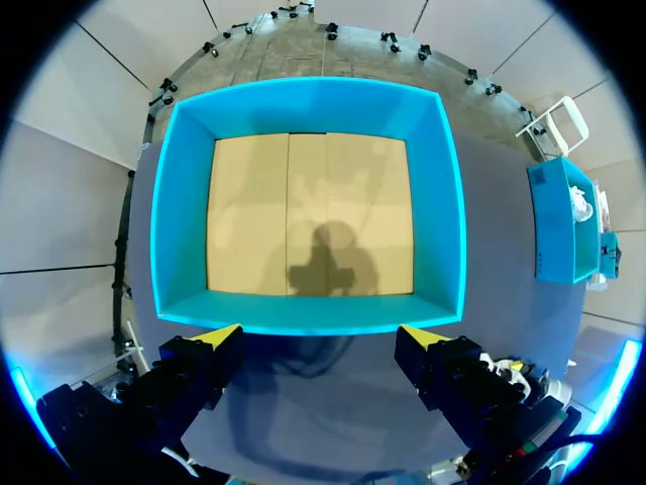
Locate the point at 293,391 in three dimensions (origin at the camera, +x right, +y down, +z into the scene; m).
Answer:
(-0.054, 0.276, 0.341)

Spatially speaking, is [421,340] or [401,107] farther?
[401,107]

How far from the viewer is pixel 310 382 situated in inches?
13.43

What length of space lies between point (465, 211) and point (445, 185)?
17.2cm

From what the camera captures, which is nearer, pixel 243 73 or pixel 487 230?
pixel 487 230

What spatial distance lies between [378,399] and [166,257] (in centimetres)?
44.8

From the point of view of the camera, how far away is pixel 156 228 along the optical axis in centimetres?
20.5

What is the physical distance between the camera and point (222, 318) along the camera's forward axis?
0.703 feet

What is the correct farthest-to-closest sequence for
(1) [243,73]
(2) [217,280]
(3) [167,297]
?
(1) [243,73]
(2) [217,280]
(3) [167,297]

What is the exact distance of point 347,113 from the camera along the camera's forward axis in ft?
0.91

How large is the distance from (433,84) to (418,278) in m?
1.70

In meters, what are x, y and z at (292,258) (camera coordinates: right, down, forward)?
(-0.046, 0.017, 0.336)

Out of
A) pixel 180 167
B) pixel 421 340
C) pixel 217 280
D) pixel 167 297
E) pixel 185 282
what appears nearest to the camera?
pixel 421 340

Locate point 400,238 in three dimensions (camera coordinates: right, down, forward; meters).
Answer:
(0.131, -0.014, 0.338)

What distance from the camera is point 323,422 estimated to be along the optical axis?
341 mm

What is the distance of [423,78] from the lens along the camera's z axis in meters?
1.12

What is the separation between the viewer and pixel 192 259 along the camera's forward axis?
291 mm

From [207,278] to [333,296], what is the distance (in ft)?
0.72

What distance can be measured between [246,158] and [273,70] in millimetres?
1399

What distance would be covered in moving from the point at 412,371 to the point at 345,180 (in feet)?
1.01

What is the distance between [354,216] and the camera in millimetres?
337

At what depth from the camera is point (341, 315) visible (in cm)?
24.4

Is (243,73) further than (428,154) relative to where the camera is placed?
Yes
